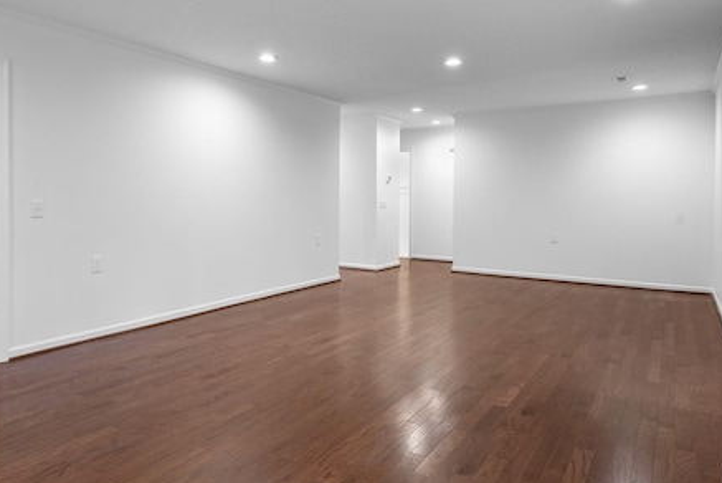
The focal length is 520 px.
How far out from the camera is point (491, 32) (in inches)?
162

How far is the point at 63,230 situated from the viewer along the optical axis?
3979mm

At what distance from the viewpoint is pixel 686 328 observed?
4986 mm

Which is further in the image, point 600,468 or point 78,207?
point 78,207

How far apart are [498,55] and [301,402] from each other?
11.7 feet

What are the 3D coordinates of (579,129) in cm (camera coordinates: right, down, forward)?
(305, -158, 735)

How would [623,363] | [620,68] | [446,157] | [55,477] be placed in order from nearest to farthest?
1. [55,477]
2. [623,363]
3. [620,68]
4. [446,157]

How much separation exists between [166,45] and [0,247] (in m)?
2.12

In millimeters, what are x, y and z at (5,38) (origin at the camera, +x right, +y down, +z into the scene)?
(-2558, -1456, 3504)

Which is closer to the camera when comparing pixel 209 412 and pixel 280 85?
pixel 209 412

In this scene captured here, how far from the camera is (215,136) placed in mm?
5285

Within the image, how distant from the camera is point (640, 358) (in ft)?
13.3

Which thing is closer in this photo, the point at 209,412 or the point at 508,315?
the point at 209,412

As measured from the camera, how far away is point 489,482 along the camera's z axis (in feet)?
7.46

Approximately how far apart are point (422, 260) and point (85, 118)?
6821 millimetres

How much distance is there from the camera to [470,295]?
21.2ft

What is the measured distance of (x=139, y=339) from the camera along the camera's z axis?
14.1 ft

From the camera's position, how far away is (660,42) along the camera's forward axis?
14.4ft

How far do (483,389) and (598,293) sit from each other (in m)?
4.03

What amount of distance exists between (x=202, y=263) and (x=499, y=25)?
11.6ft

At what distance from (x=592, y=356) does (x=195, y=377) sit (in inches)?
115

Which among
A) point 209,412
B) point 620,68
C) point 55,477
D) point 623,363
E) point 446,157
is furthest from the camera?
point 446,157

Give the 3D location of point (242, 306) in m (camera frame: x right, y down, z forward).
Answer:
(-1.30, 0.70, 5.63)
